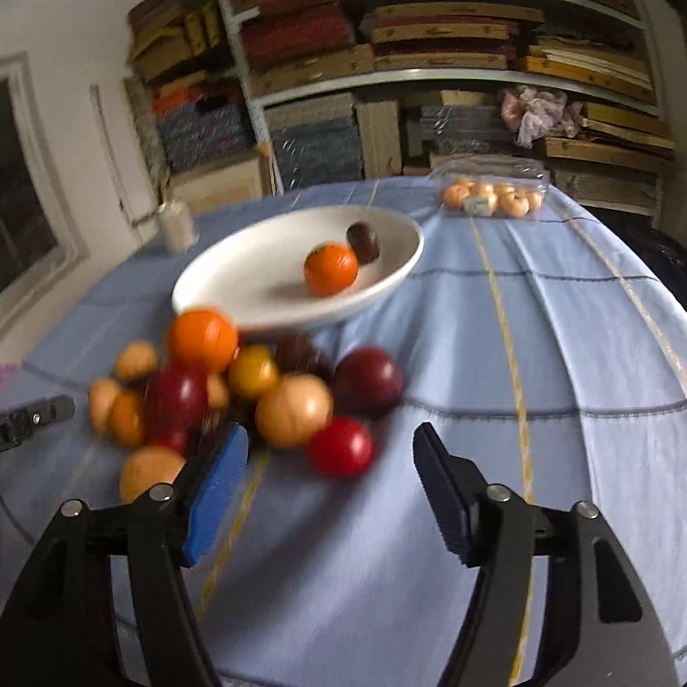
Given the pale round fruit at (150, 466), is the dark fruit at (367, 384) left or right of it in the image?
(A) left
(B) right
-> B
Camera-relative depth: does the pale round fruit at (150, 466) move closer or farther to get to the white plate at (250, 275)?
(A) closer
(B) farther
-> B
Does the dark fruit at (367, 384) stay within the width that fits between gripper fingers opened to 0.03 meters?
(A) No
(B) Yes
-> A
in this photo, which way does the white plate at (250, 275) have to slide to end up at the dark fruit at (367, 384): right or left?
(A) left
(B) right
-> B
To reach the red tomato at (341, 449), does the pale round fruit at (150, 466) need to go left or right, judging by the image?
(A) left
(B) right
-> B
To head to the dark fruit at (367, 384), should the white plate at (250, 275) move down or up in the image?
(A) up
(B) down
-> B
